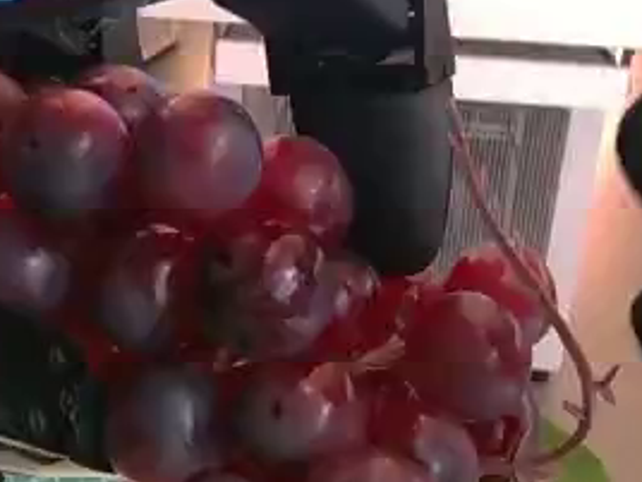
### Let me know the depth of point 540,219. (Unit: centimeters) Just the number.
156.1

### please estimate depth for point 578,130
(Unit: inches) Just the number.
57.7

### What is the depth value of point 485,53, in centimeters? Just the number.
123.4

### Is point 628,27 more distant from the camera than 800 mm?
Yes

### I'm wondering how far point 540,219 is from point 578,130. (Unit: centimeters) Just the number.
17.0

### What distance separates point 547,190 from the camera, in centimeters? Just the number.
153.3

